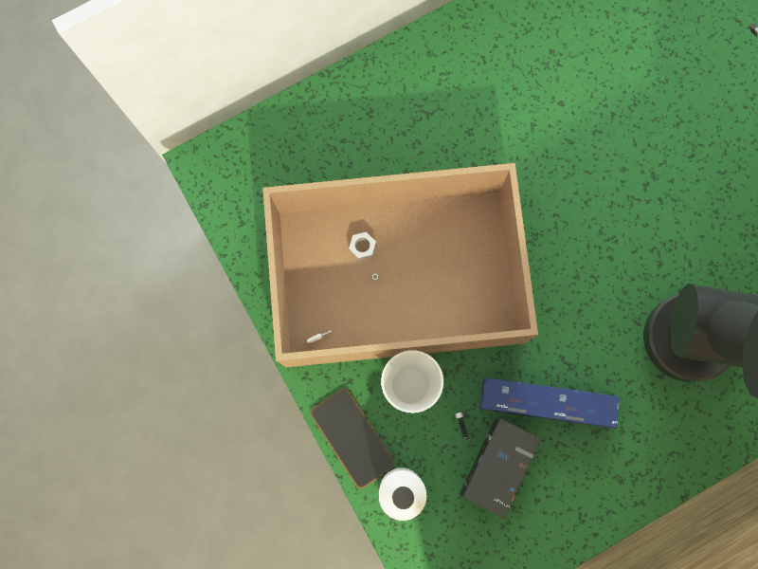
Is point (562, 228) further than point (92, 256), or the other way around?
point (92, 256)

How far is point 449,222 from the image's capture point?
4.311 feet

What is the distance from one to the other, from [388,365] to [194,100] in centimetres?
53.8

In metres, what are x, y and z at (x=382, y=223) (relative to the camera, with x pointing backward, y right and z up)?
(-1.315, 0.005, 0.100)

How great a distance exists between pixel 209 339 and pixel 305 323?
26.61 inches

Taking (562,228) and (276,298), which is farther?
(562,228)

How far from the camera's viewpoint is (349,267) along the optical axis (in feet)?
4.272

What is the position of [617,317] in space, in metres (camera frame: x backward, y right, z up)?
(-1.286, 0.381, -0.052)

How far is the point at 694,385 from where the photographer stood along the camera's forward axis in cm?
126.5

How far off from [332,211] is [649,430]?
61.0 cm

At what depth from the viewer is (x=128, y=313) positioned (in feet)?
6.269

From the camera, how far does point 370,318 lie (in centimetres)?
128.7

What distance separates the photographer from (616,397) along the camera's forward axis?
1225 millimetres

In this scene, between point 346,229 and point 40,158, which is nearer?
point 346,229

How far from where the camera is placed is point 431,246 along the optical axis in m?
1.307

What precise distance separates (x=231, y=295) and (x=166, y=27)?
2.988 feet

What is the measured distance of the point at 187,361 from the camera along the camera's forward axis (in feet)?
6.196
